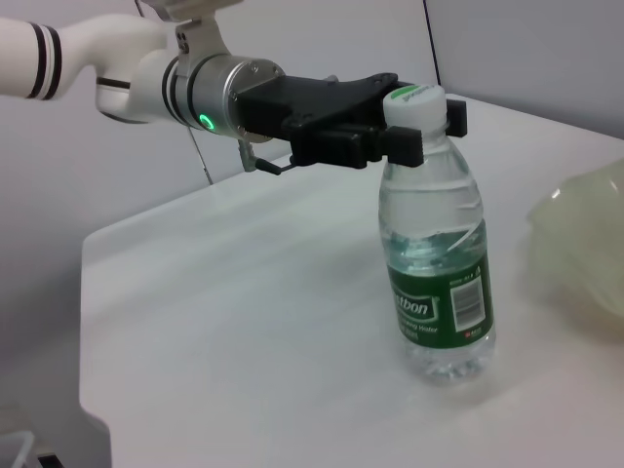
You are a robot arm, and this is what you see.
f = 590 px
What is the distance between the camera and the spot at (x=351, y=427)?
(A) 39.2 cm (B) 85.8 cm (C) 187.5 cm
A
closer one? the spot at (x=97, y=161) / the spot at (x=10, y=426)
(A) the spot at (x=97, y=161) (B) the spot at (x=10, y=426)
A
depth of the spot at (x=397, y=96)
(A) 18.2 cm (B) 32.5 cm (C) 58.0 cm
B
Is the spot at (x=61, y=136) less than 100 cm away from where the picture was taken?
(A) No (B) Yes
B
Compute the depth of the spot at (x=214, y=205) in camera coordinates.
(A) 168.3 cm (B) 80.4 cm (C) 18.4 cm (D) 38.4 cm
B
Find the depth of the spot at (x=130, y=443).
(A) 4.9 cm (B) 10.2 cm (C) 21.2 cm (D) 43.9 cm
D
